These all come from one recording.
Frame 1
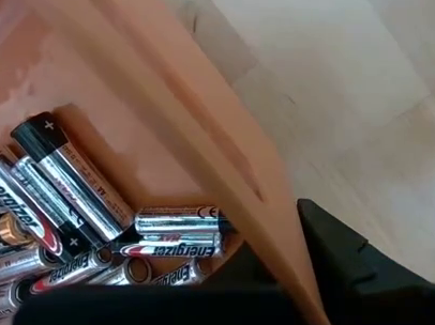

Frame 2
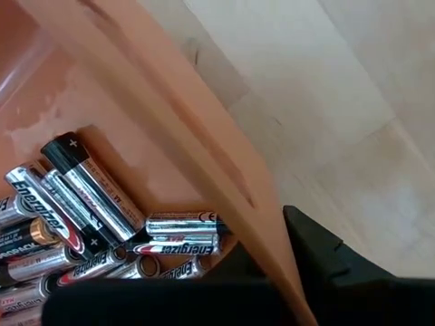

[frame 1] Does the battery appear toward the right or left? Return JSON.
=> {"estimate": "left"}
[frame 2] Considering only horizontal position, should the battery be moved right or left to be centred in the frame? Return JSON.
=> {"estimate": "right"}
